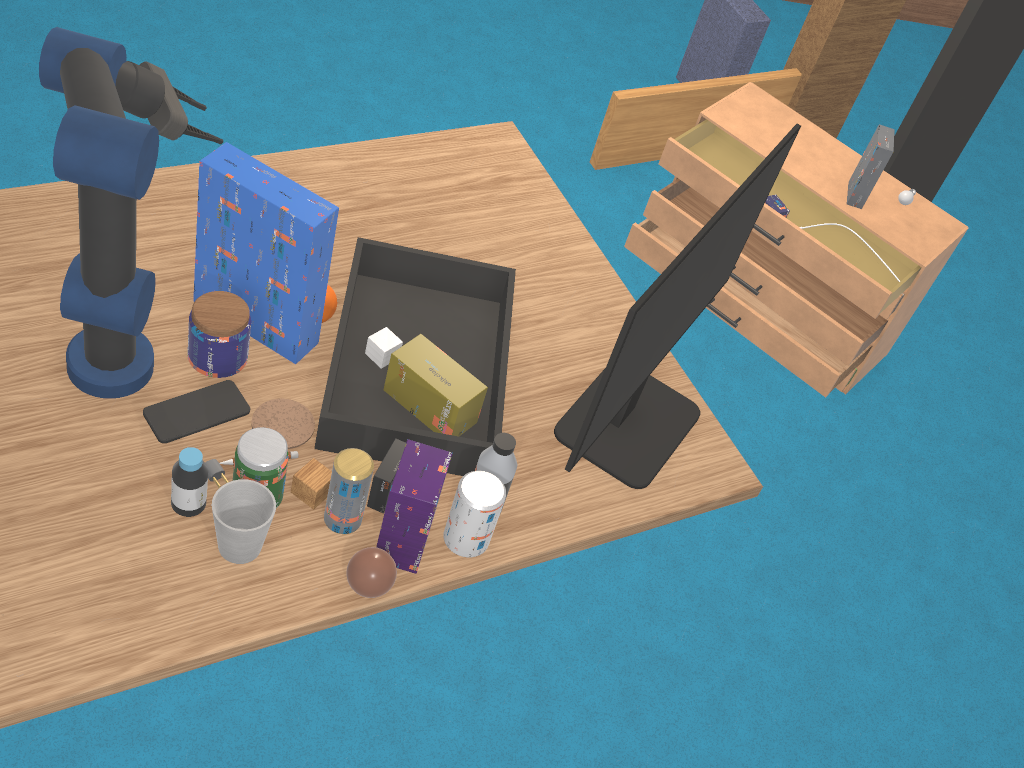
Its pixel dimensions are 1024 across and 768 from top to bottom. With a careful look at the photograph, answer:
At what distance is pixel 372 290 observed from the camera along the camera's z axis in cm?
209.3

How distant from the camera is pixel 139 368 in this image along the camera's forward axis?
184.6 centimetres

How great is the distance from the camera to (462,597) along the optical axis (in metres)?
2.679

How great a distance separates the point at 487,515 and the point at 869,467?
67.61 inches

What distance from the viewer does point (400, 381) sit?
75.49 inches

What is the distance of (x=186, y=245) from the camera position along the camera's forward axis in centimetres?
207.3

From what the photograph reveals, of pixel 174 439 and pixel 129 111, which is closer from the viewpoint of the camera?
pixel 174 439

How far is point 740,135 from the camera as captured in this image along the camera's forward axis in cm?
317.2

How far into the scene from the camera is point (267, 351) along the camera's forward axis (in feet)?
6.445

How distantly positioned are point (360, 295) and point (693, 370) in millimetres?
1382

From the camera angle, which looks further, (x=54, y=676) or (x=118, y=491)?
(x=118, y=491)

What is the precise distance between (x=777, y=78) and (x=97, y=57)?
7.785ft

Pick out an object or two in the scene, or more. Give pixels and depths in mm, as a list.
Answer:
- charger (215, 471): 1778 mm
- cube (311, 483): 1770 mm

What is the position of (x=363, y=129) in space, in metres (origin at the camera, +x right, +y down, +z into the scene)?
(-0.416, -0.713, 3.607)

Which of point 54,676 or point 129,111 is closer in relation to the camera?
point 54,676

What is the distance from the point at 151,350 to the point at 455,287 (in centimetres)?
50.8

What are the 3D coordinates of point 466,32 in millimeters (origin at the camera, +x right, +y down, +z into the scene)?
(-142, -1100, 4026)

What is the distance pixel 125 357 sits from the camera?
1.827 meters
